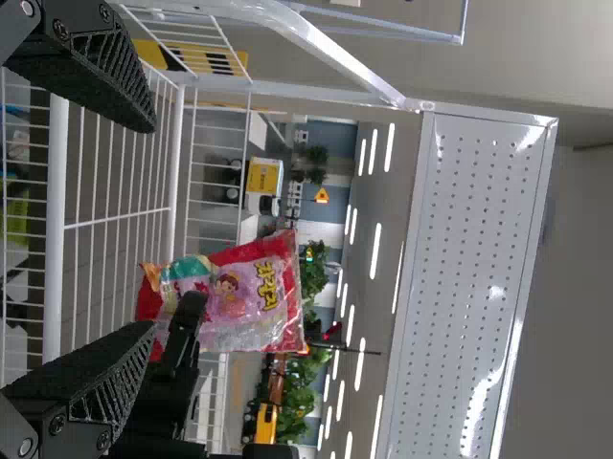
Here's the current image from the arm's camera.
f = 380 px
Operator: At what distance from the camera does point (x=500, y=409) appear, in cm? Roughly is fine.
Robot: 58 cm
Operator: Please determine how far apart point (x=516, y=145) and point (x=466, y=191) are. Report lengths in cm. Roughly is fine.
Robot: 10 cm
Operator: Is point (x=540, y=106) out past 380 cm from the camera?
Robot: nope
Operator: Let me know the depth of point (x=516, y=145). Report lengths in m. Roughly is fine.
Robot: 0.53 m
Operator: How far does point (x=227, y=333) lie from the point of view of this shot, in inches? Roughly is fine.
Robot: 19 in
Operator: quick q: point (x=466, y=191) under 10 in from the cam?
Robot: nope
